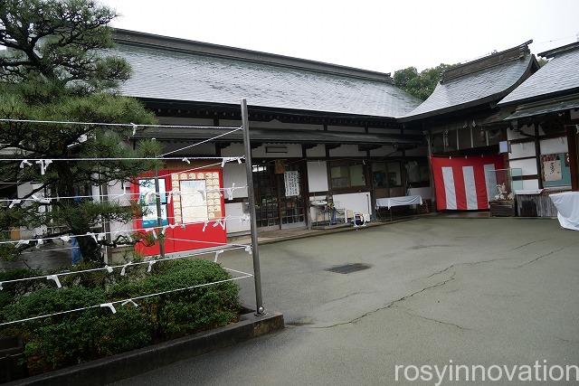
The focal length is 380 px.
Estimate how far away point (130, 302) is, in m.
3.50
